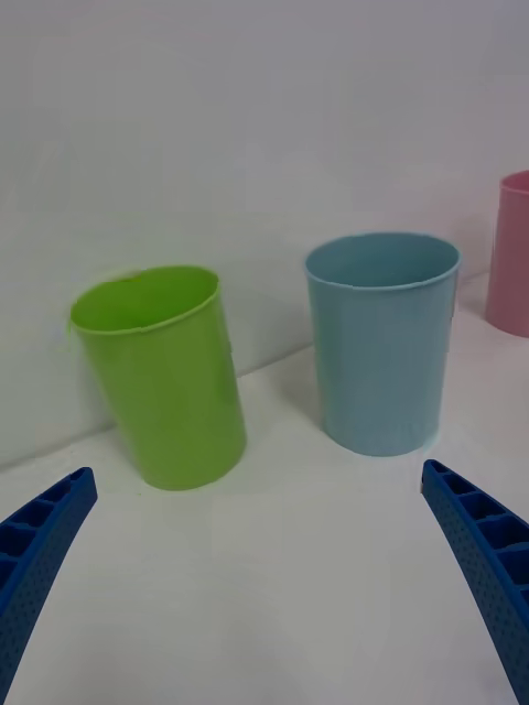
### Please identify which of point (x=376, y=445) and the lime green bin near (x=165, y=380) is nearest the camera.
lime green bin near (x=165, y=380)

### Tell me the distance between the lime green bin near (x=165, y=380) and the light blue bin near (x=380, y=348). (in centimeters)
21.9

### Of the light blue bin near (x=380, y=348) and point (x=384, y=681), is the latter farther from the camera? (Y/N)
N

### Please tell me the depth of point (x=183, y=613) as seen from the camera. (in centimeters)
39.6

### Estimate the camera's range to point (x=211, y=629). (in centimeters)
37.9

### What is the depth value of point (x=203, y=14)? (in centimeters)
47.4

